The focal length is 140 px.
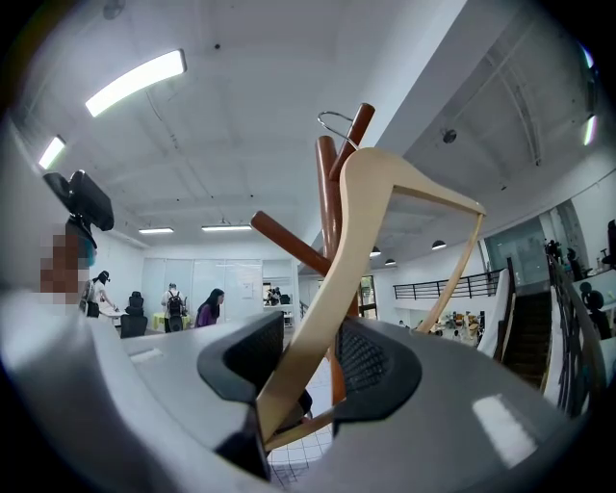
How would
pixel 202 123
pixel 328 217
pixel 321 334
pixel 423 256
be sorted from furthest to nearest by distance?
pixel 423 256
pixel 202 123
pixel 328 217
pixel 321 334

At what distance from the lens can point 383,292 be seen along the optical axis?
21.557 ft

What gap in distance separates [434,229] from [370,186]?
613.5 centimetres

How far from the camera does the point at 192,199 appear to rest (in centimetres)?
323.3

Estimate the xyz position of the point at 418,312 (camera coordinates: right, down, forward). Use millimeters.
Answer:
(4895, 3168, 5358)

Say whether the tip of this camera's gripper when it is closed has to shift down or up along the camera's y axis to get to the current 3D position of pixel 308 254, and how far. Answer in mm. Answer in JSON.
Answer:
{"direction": "up", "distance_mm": 42}

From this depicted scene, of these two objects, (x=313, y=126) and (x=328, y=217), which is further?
(x=313, y=126)

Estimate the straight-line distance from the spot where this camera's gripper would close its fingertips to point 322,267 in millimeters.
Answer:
49

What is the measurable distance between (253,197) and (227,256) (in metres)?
2.021

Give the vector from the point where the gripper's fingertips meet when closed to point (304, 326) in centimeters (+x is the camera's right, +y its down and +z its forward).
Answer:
(0.3, 0.2, -2.0)

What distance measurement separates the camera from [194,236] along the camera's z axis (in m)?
4.139

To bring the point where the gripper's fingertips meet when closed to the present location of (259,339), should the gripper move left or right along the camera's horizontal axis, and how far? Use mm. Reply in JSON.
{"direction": "left", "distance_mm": 21}

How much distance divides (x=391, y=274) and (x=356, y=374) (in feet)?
26.092

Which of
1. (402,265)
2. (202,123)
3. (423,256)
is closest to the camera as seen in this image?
(202,123)

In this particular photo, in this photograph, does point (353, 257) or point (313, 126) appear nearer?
point (353, 257)

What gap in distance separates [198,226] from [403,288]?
902.6 cm

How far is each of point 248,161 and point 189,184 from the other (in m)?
1.726

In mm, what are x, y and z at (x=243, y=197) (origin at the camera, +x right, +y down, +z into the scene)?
(-1722, -1167, 3487)

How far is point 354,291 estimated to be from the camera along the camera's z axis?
0.310 ft

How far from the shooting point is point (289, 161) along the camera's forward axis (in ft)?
8.376

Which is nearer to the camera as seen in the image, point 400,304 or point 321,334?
point 321,334

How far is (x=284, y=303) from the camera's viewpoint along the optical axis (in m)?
4.181

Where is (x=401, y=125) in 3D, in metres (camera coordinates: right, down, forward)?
(0.419, -0.539, 0.493)

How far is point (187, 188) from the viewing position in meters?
2.807

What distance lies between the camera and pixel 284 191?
11.069ft

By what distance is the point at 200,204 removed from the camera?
3.434m

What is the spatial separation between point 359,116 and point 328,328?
185mm
